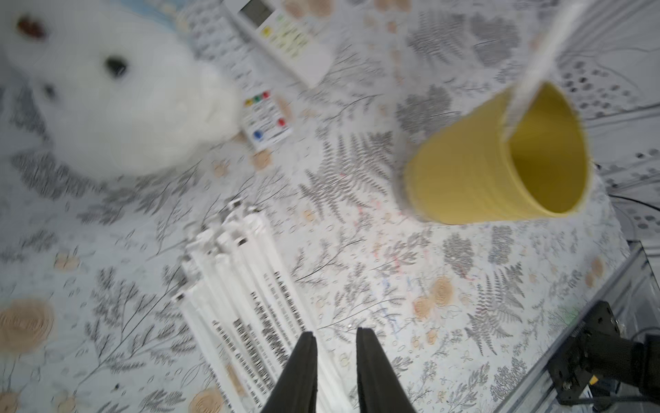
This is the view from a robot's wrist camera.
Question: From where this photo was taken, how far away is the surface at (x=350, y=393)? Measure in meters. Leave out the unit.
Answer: 0.265

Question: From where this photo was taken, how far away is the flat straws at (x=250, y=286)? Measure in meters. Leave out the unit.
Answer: 0.235

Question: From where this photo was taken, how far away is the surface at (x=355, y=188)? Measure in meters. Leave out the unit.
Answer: 0.301

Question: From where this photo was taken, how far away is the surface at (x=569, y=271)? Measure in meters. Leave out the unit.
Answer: 0.426

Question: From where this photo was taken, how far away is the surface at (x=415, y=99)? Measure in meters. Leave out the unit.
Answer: 0.354

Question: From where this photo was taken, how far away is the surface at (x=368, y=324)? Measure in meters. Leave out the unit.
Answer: 0.283

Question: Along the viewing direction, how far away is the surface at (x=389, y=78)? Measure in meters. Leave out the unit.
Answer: 0.343

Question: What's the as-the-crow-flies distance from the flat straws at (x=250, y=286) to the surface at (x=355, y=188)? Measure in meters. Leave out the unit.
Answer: 0.163

